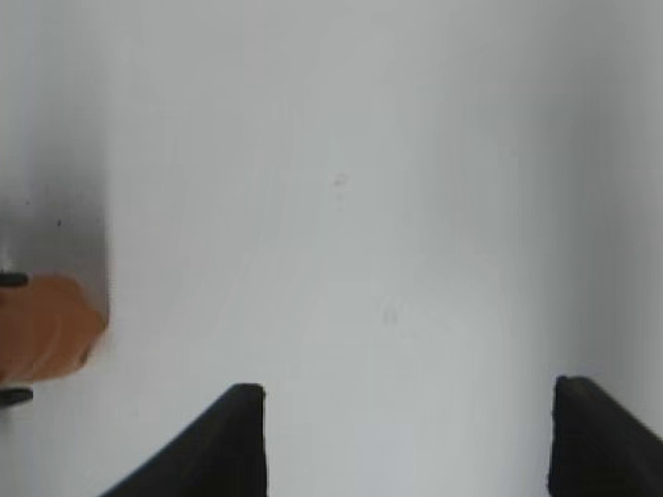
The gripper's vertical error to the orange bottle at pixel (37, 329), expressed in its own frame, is 0.09 meters down.
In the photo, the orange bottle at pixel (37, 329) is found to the left of the gripper.
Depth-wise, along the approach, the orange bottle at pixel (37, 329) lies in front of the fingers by 0.21 meters.
